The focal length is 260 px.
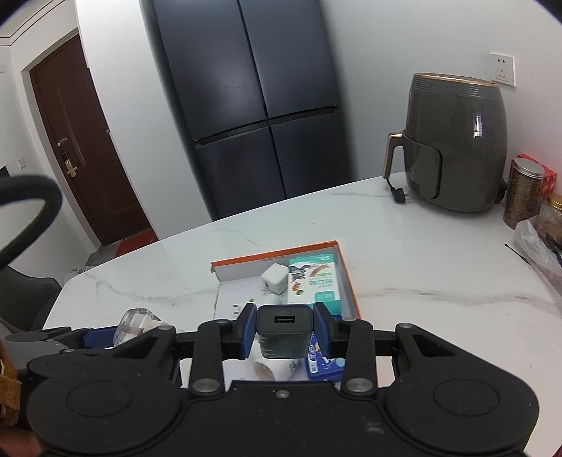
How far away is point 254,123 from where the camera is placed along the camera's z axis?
1.248m

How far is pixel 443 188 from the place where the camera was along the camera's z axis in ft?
1.529

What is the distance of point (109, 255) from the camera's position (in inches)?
82.79

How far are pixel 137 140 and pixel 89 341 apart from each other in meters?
1.257

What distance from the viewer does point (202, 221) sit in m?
1.448

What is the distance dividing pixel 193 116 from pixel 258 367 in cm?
123.8

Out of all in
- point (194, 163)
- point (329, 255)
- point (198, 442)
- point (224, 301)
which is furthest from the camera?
point (194, 163)

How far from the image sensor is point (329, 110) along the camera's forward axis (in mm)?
1287

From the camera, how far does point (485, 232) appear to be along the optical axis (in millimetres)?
432

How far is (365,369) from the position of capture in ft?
0.207

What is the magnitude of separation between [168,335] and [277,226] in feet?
1.720

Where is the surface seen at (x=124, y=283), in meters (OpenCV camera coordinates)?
(-0.391, 0.089, 0.556)

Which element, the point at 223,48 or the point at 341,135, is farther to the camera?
the point at 341,135

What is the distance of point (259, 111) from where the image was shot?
120.8 centimetres

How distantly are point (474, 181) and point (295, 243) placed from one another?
407 mm

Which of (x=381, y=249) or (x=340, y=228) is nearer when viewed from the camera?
(x=381, y=249)

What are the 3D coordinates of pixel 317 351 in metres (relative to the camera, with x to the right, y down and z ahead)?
(0.042, 0.128, 0.302)

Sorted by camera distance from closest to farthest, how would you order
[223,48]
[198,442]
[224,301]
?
[198,442] → [224,301] → [223,48]

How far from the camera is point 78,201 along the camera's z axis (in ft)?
6.375

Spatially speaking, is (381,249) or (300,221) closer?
(381,249)

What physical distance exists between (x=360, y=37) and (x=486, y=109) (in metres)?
0.828

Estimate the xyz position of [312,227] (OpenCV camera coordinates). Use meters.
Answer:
(0.063, -0.042, 0.569)

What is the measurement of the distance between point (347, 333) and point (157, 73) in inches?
53.03
